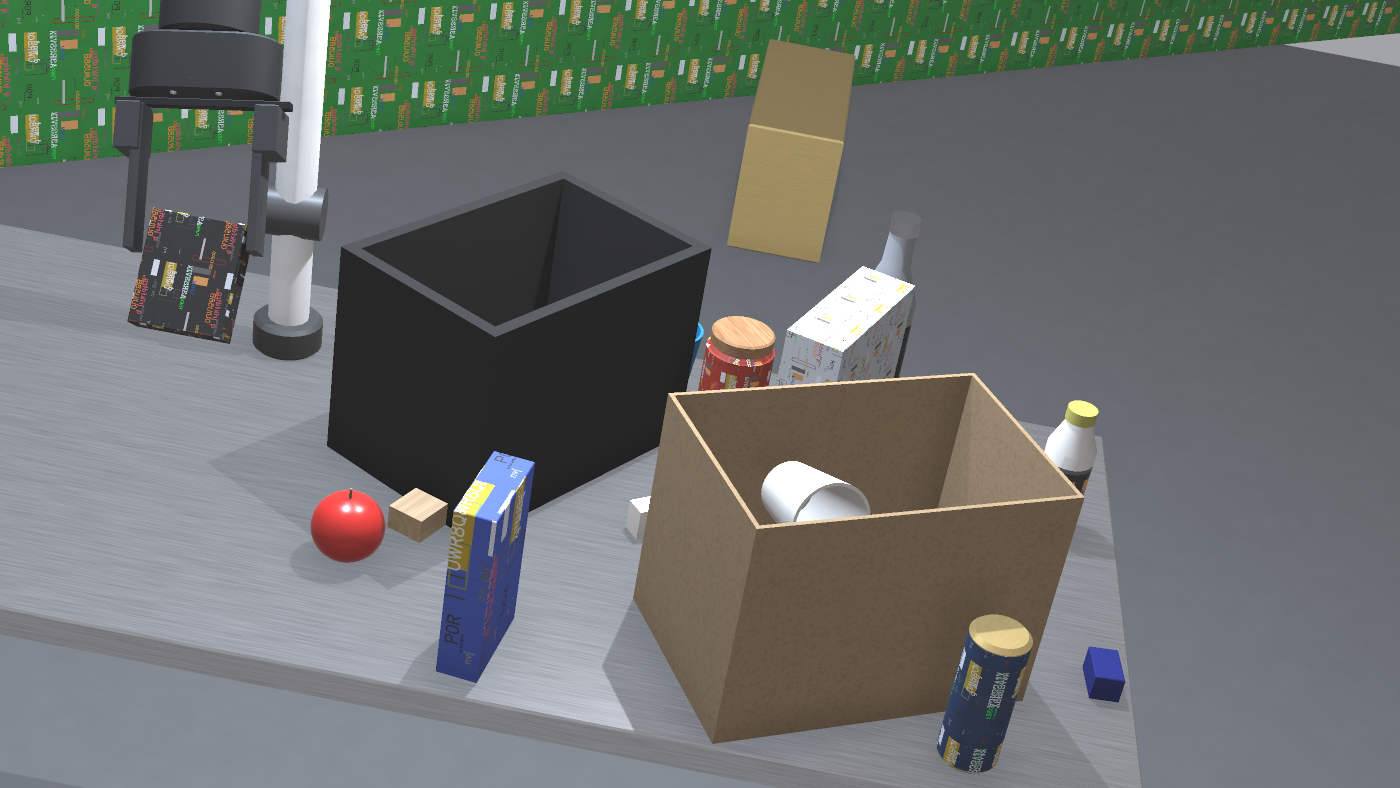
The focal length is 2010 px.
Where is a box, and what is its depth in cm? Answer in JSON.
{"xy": [190, 276], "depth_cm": 147.6}
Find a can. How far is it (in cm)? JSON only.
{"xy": [984, 693], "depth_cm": 163.9}
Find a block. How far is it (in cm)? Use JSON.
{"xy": [1103, 674], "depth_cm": 179.1}
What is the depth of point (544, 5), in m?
4.703
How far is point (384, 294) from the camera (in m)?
1.826
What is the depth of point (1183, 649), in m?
3.381
